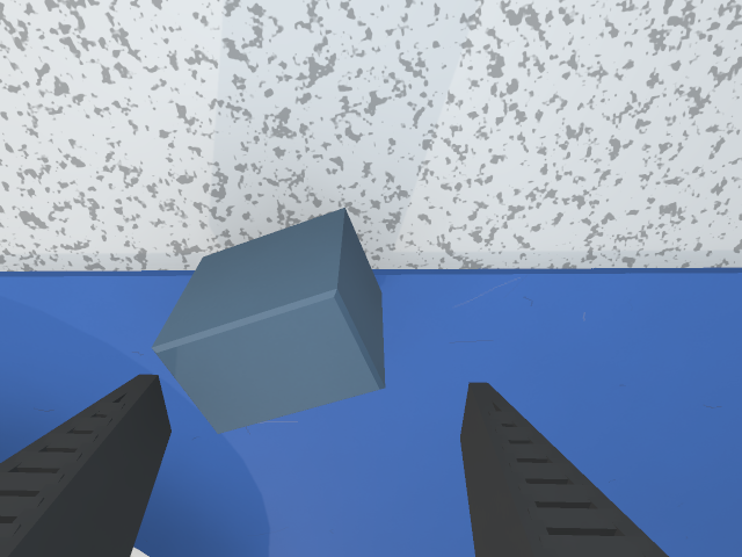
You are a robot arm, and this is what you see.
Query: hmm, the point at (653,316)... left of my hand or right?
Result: right
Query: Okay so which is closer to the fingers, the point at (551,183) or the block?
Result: the block
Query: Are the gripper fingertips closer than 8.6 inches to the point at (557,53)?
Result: yes
